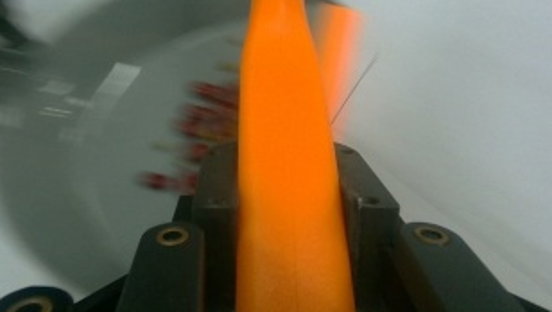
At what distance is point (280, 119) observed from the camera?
9.4 centimetres

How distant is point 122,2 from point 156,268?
0.621 feet

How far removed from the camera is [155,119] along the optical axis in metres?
0.20

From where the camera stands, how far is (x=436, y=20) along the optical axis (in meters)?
0.20

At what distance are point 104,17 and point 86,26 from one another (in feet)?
0.04

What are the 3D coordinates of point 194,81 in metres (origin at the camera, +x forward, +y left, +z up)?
(0.212, 0.045, 0.041)

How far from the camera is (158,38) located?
0.23m

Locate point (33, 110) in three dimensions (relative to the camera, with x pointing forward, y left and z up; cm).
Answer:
(22.3, 14.7, 2.8)

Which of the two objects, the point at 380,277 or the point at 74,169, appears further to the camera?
the point at 74,169

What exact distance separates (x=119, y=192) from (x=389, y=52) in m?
0.15

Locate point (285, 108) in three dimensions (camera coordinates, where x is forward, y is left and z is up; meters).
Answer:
(0.096, -0.002, 0.012)

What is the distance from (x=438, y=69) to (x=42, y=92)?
224 millimetres

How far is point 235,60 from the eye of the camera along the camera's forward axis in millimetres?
215

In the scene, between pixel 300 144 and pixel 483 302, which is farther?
pixel 300 144

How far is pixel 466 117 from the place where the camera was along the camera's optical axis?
17.1cm

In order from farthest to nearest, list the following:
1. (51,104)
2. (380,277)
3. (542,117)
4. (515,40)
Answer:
1. (51,104)
2. (515,40)
3. (542,117)
4. (380,277)

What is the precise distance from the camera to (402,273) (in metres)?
0.07

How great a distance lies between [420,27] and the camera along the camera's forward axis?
20.2 centimetres

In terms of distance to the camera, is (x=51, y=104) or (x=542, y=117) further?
(x=51, y=104)

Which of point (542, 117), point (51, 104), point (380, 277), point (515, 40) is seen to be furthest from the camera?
point (51, 104)

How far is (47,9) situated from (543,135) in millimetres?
316

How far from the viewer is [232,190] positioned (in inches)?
3.24

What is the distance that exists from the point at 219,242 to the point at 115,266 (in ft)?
0.36
